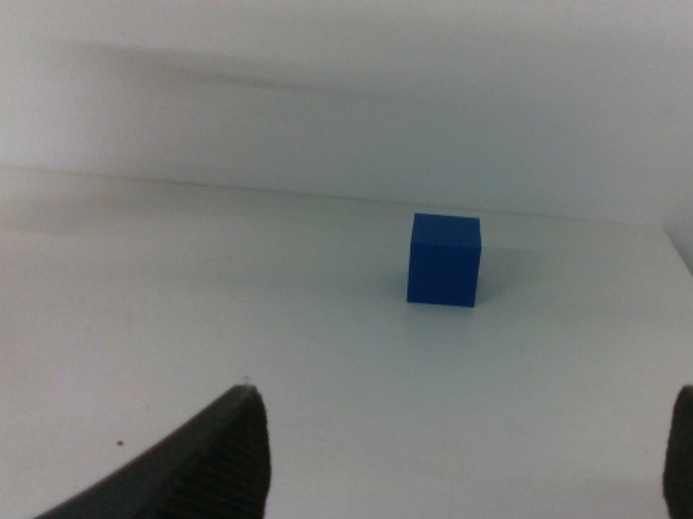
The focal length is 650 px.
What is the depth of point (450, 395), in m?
0.40
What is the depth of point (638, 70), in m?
0.58
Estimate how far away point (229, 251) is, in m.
0.54
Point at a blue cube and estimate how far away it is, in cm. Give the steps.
Location: (444, 260)
Edge pixels: (441, 305), (448, 217)
Apparent size = √((448 - 441)² + (305 - 217)²) = 88 px
Physical size ≈ 6.7 cm
Depth = focal length × physical size / apparent size = 650 × 6.7 / 88 = 49.5 cm
